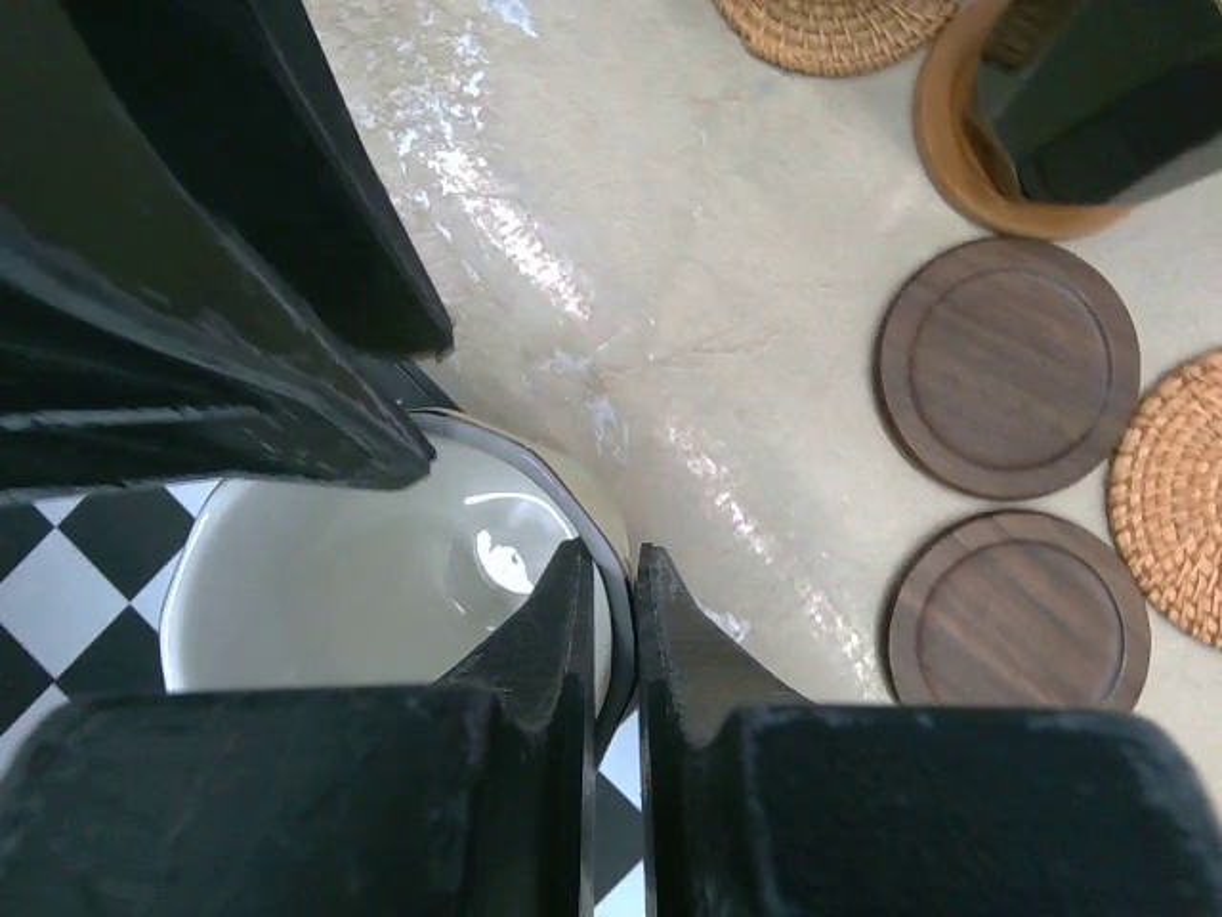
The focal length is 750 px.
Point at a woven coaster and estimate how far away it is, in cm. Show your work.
Position in the image: (1165, 491)
Endpoints: (1164, 379), (1164, 616)
Span in the image = 616 − 379 = 237 px
Real span ≈ 8.1 cm
Depth = focal length × real span / span in the image = 750 × 8.1 / 237 = 25.6 cm
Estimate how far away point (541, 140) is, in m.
0.264
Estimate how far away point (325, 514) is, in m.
0.147
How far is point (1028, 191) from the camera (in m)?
0.233
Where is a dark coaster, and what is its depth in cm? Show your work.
Position in the image: (1007, 342)
Endpoints: (879, 368), (1138, 368)
Span in the image = 1138 − 879 = 259 px
Real span ≈ 8.9 cm
Depth = focal length × real span / span in the image = 750 × 8.9 / 259 = 25.8 cm
